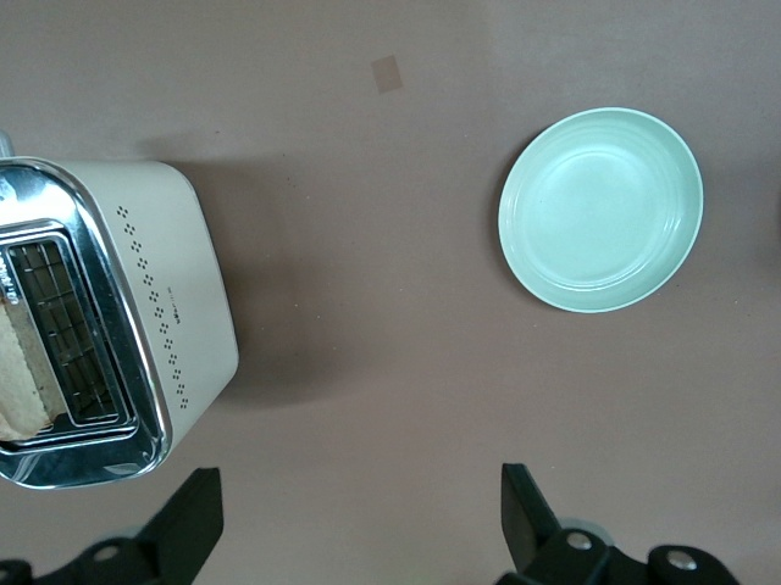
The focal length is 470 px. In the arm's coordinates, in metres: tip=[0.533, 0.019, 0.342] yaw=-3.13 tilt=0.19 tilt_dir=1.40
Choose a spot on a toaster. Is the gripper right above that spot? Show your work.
Toaster: pixel (110, 271)
Where the gripper would land: (396, 265)
Error right in the image ≈ -0.191 m
Error up in the image ≈ 0.037 m
Image right, in the arm's axes = (cos(yaw), sin(yaw)) = (cos(-3.13), sin(-3.13)) = (-1.000, -0.012)
Image up, in the arm's axes = (-sin(yaw), cos(yaw)) = (0.012, -1.000)
Move = error right × image right + error up × image up = -0.191 × (-1.000, -0.012) + 0.037 × (0.012, -1.000) = (0.191, -0.035) m
New position = tip + move = (0.533, 0.019) + (0.191, -0.035) = (0.724, -0.016) m
Distance to move = √(0.191² + (-0.035)²) = 0.194 m
Lined up (within 0.02 m)? 0.194 ≥ 0.02, so no
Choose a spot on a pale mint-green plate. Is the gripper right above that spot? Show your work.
Pale mint-green plate: pixel (601, 207)
Where the gripper would land: (396, 265)
Error right in the image ≈ 0.208 m
Error up in the image ≈ 0.058 m
Image right, in the arm's axes = (cos(yaw), sin(yaw)) = (cos(-3.13), sin(-3.13)) = (-1.000, -0.012)
Image up, in the arm's axes = (-sin(yaw), cos(yaw)) = (0.012, -1.000)
Move = error right × image right + error up × image up = 0.208 × (-1.000, -0.012) + 0.058 × (0.012, -1.000) = (-0.207, -0.060) m
New position = tip + move = (0.533, 0.019) + (-0.207, -0.060) = (0.326, -0.041) m
Distance to move = √((-0.207)² + (-0.060)²) = 0.216 m
Lined up (within 0.02 m)? 0.216 ≥ 0.02, so no
